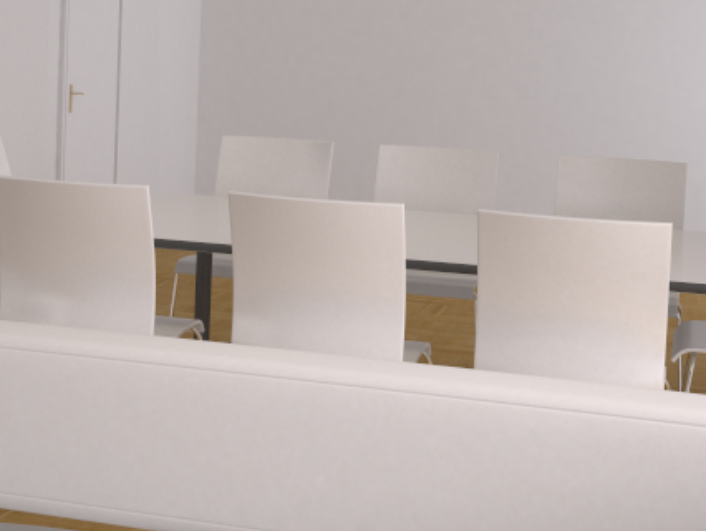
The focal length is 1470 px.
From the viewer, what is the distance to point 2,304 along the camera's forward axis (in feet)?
13.7

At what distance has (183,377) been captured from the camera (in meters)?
2.22

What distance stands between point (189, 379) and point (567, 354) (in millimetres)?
1764

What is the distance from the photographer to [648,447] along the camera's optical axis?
2067 mm

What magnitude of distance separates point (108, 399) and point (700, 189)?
813cm

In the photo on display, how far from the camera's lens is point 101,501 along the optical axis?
87.9 inches

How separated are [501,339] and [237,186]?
2335 millimetres

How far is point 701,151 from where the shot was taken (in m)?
9.85

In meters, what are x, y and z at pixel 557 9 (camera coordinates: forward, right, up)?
(9.93, 1.38, 1.73)

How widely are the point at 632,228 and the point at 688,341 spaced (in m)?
1.02

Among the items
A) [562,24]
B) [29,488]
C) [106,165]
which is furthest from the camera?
[562,24]

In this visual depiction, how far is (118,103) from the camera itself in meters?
9.04

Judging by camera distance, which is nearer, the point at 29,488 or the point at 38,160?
the point at 29,488

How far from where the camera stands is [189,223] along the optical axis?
4780 millimetres

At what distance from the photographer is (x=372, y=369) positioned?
2202 millimetres

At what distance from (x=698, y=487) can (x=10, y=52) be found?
578cm

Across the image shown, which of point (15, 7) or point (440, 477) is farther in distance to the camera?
point (15, 7)

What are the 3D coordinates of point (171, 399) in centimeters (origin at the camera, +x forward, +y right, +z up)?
(221, -27, -20)

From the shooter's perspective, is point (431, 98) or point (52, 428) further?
point (431, 98)

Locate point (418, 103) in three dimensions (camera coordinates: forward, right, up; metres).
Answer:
(10.23, 0.45, 1.13)

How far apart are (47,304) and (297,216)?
80 cm

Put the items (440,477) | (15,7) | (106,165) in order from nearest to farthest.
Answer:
(440,477)
(15,7)
(106,165)

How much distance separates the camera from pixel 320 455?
85.1 inches
